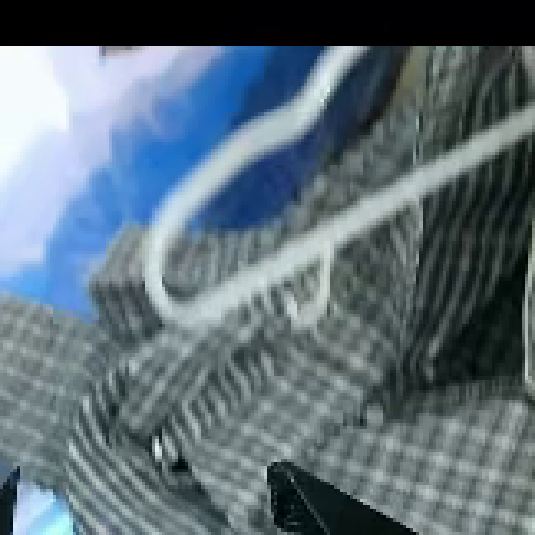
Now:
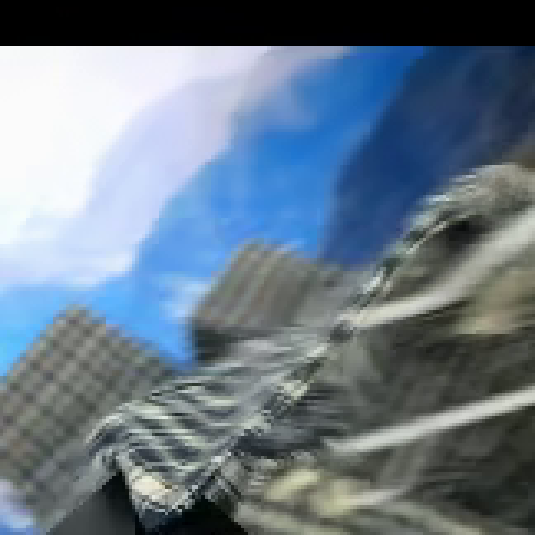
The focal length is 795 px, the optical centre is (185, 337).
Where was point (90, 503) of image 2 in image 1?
on the gripper
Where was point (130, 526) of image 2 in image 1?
on the gripper
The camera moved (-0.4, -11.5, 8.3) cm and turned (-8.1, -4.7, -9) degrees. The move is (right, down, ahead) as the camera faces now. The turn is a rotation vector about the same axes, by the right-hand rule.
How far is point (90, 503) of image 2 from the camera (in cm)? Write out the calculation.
Same point in image 1: it moves with the camera, so can't triangulate
Depth by eye ≈ 13.2 cm
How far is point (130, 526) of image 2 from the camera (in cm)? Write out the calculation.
Same point in image 1: it moves with the camera, so can't triangulate
Depth by eye ≈ 12.2 cm
